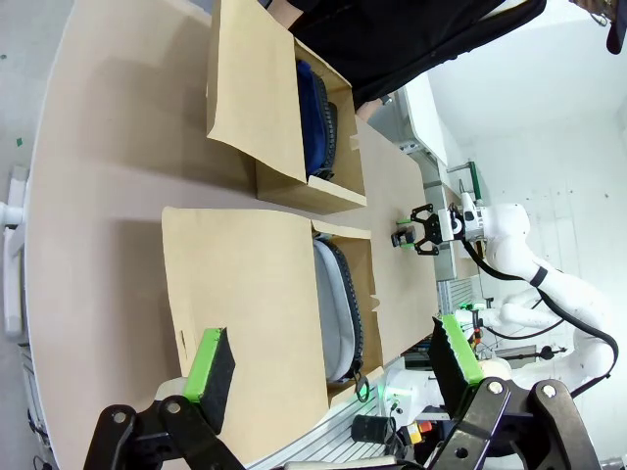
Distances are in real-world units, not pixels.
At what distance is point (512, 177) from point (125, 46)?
10.864 ft

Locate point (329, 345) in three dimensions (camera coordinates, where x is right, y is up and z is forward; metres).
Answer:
(0.023, -0.147, 0.482)

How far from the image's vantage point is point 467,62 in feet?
7.62

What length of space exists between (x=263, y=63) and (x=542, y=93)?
3006 mm

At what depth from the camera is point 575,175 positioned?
2.55 meters

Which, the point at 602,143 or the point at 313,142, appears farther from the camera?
the point at 602,143

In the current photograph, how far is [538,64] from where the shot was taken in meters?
2.13

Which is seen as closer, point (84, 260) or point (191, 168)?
point (84, 260)

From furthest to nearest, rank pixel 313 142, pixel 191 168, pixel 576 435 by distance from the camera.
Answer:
pixel 313 142, pixel 191 168, pixel 576 435

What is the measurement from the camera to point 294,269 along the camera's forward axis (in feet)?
1.32

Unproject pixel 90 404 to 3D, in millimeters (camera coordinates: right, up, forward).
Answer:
(-206, -152, 258)

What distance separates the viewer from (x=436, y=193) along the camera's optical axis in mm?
2139

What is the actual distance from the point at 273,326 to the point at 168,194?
186 millimetres

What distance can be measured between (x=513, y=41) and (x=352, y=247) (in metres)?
2.46

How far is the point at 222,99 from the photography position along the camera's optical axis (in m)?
0.31

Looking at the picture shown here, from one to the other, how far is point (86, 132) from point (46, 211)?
3.55 inches

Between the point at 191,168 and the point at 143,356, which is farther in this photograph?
the point at 191,168

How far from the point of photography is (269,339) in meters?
0.35

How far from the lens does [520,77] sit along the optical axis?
7.578ft

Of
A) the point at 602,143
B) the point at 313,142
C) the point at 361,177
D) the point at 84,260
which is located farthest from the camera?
the point at 602,143

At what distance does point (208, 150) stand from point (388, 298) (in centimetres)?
55.7

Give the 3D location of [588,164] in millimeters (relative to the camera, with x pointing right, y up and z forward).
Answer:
(2487, 681, 2477)

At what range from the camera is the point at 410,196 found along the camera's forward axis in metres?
1.07
